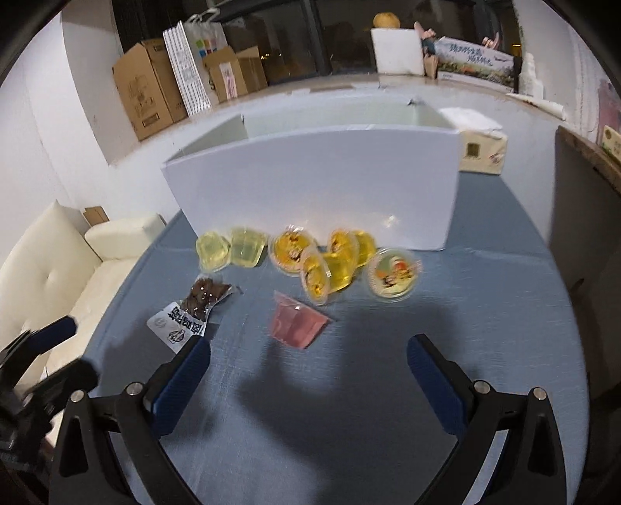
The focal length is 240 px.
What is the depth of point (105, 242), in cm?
80.2
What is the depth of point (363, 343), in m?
0.167
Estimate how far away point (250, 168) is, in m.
0.187
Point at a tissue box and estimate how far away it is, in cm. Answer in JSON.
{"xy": [481, 150], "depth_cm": 26.2}
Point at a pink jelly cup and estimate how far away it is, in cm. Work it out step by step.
Location: (297, 323)
Endpoints: (284, 344), (303, 303)
Size in the image = √((303 − 284)² + (344 − 303)²) = 45 px
Real size ≈ 3.8 cm
Distance from the camera = focal length × real size / size in the image = 240 × 3.8 / 45 = 20.3 cm
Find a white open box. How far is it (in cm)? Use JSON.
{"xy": [311, 183], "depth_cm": 18.8}
